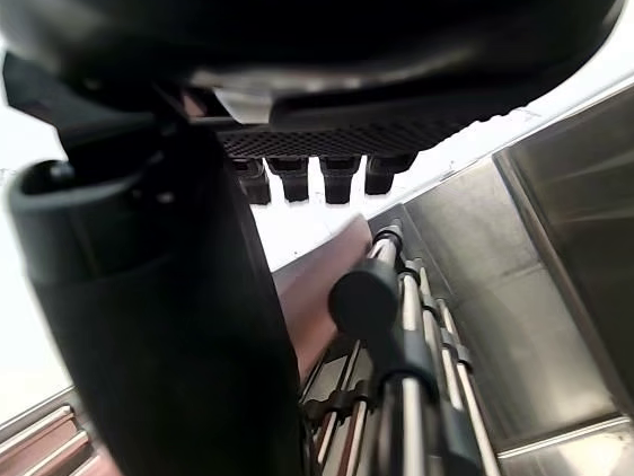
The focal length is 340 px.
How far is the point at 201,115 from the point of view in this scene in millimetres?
62

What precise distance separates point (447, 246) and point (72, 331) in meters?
0.263

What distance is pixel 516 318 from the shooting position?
27.4cm

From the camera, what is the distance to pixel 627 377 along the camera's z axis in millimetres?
256

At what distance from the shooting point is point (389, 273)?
97 millimetres

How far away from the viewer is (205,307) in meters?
0.057

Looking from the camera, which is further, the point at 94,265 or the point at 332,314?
the point at 332,314

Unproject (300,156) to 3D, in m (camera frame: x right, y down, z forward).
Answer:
(-0.004, -0.020, 0.085)

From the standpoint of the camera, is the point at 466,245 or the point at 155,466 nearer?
the point at 155,466

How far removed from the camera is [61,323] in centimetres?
5.1

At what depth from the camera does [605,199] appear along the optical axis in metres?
0.229

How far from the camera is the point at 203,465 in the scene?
0.063 m

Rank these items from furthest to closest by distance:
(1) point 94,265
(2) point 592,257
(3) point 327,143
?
(2) point 592,257, (3) point 327,143, (1) point 94,265

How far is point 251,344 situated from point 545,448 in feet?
1.097

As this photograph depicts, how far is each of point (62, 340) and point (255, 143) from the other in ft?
0.167

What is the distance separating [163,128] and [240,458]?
6.2 centimetres

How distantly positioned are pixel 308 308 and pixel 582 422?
30.5cm

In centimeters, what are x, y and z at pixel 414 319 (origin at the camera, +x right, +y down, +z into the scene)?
(2.5, 2.1, 8.7)

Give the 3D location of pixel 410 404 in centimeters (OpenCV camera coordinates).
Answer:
(1.7, 3.0, 6.2)

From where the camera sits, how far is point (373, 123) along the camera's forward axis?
69mm

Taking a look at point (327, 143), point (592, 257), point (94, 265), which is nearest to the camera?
point (94, 265)

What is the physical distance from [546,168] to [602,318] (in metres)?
0.124

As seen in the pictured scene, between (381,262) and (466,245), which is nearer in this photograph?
(381,262)
